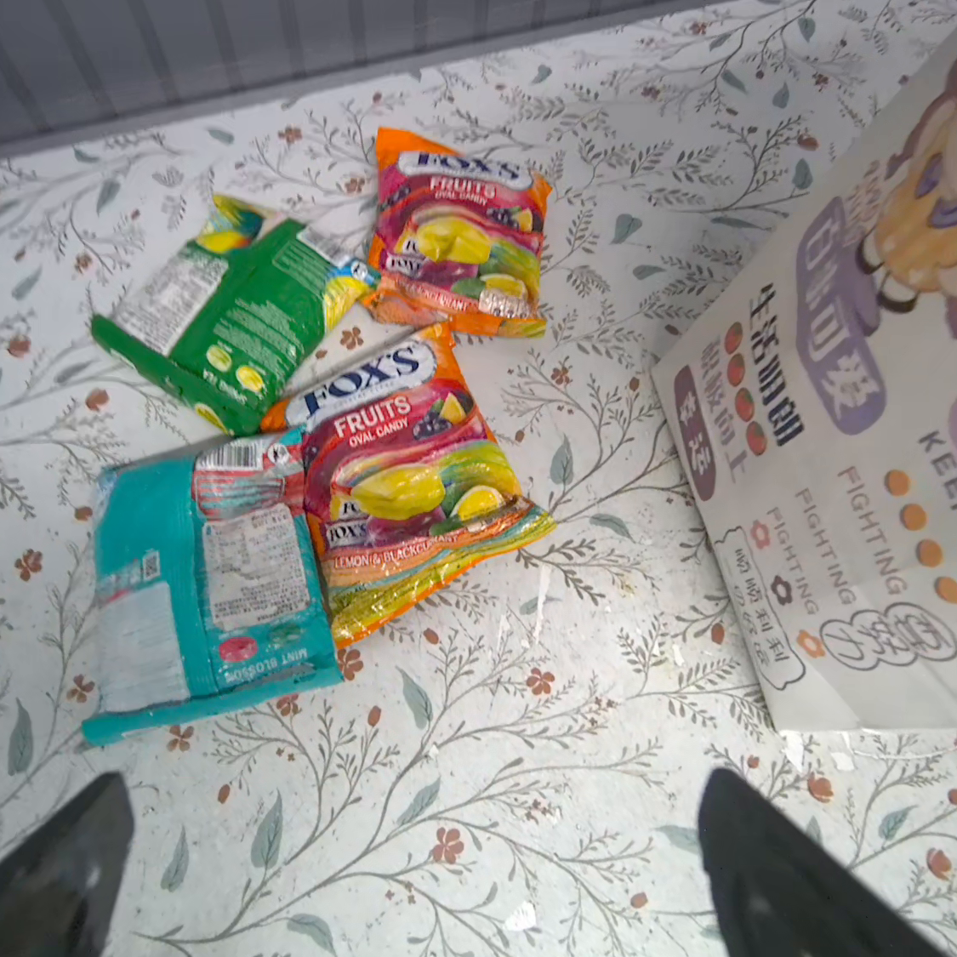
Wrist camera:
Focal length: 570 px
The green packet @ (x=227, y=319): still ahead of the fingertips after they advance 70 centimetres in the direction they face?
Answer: No
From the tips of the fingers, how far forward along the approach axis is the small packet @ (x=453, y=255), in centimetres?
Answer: 32.4 centimetres
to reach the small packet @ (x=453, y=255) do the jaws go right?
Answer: Yes
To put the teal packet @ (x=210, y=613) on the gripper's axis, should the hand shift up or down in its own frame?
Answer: Down
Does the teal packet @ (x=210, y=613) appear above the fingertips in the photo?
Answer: Yes
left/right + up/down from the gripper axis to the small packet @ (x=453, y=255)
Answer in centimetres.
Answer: Right by 3.1 centimetres, up by 4.3 centimetres
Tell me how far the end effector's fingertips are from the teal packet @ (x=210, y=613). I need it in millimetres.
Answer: 217 millimetres
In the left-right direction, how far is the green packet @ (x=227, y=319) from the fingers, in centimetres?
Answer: Left by 11.1 centimetres
